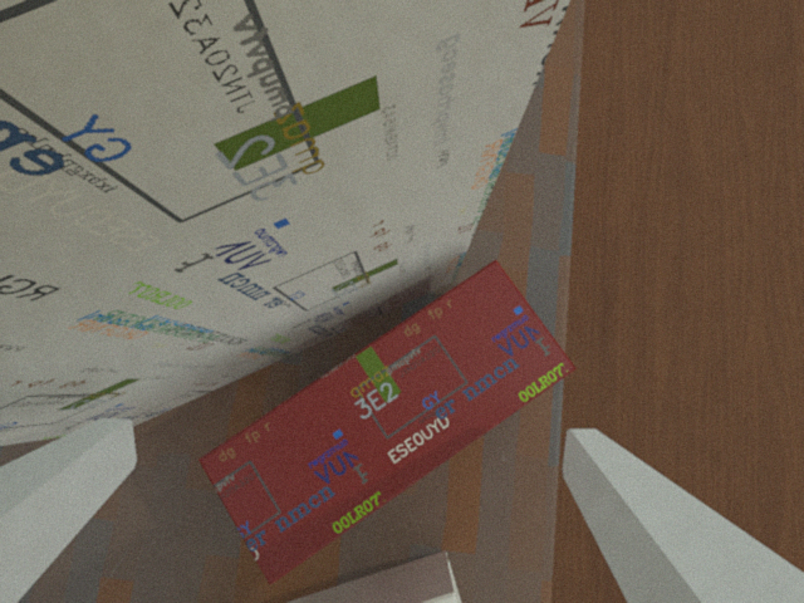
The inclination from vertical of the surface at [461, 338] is 90 deg.
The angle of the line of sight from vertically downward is 10 deg.
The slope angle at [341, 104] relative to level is 90 deg.
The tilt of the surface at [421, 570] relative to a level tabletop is 90 deg.
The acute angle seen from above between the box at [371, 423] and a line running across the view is 34 deg.
